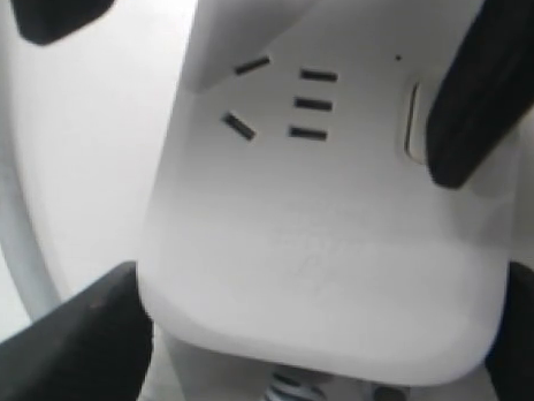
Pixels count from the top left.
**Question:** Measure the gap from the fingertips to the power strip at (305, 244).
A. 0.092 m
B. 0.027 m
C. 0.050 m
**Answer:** B. 0.027 m

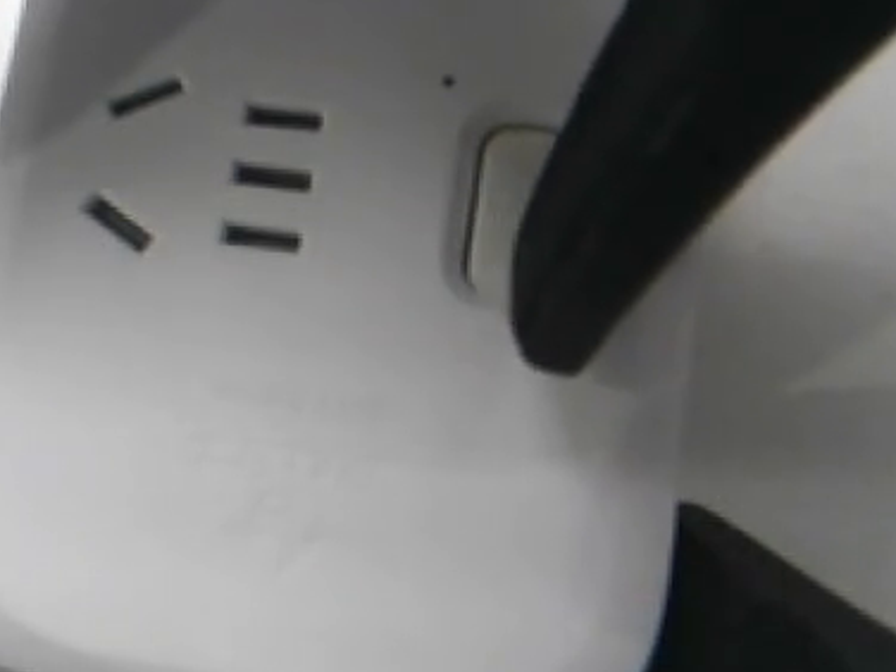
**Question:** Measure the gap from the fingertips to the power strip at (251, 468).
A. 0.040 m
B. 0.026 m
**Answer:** B. 0.026 m

